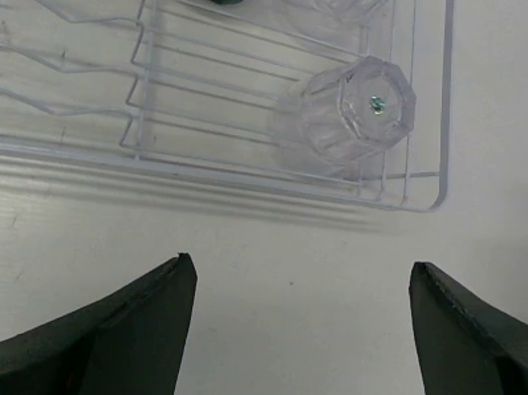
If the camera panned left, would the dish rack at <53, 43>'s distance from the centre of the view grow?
no
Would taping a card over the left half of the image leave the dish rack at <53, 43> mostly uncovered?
no
